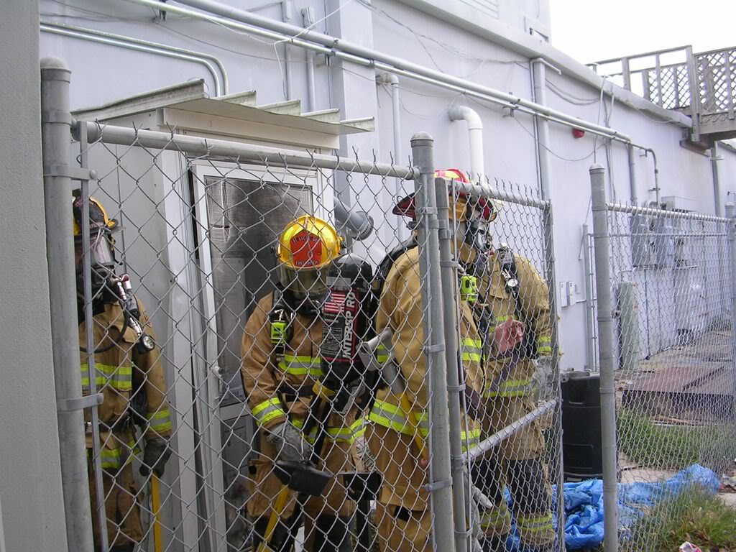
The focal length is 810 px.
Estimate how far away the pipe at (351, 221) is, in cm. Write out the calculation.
Opposite edges: (333, 210), (373, 229)
Real size ≈ 27.4 cm
Apparent size = sqrt((373 - 333)^2 + (229 - 210)^2) = 44 px
Depth = focal length * real size / apparent size = 810 * 27.4 / 44 = 504.4 cm
